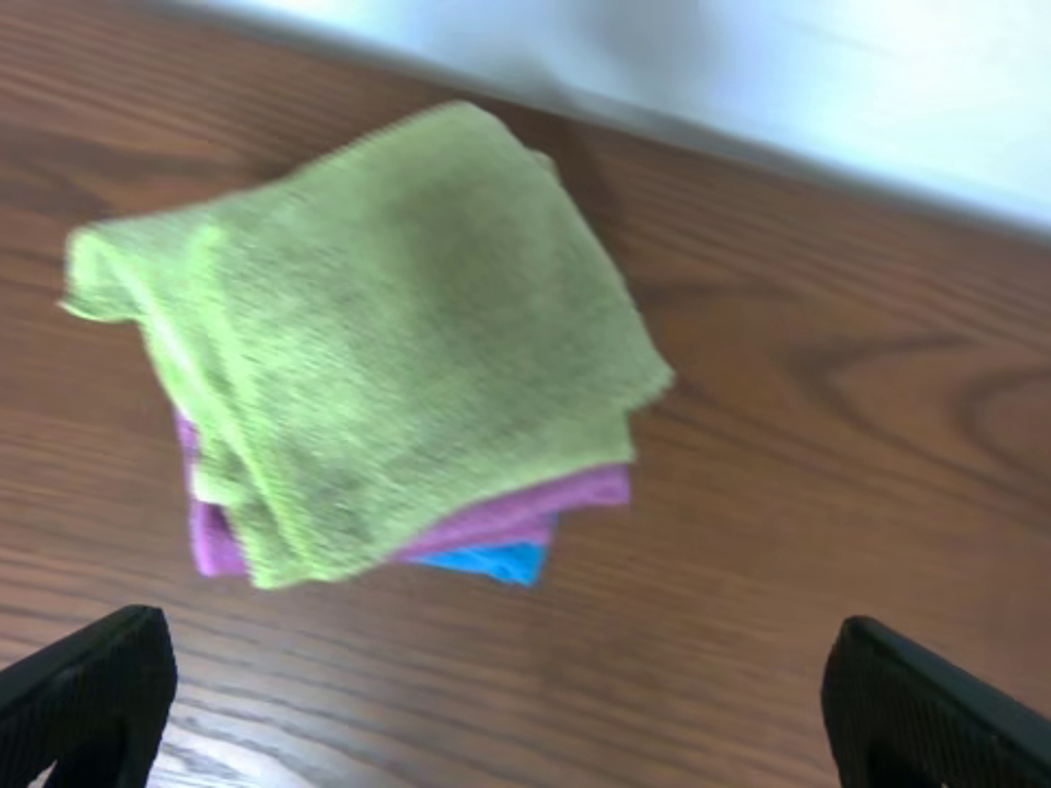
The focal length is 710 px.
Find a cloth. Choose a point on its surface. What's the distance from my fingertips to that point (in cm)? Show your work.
Where the fingertips would meet: at (487, 647), depth ≈ 9.5 cm
Cloth: at (403, 353), depth ≈ 23.0 cm
Ahead = object depth − fingertip depth = 23.0 − 9.5 = 13.5 cm
Right of the fingertips ≈ -2.8 cm
Down from the fingertips ≈ -4.7 cm
Straight-line distance = √(ahead² + right² + down²) = √(13.5² + (-2.8)² + (-4.7)²) = 14.6 cm
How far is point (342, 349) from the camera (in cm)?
22.6
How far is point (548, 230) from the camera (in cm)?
24.1
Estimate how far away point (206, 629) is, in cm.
32.7
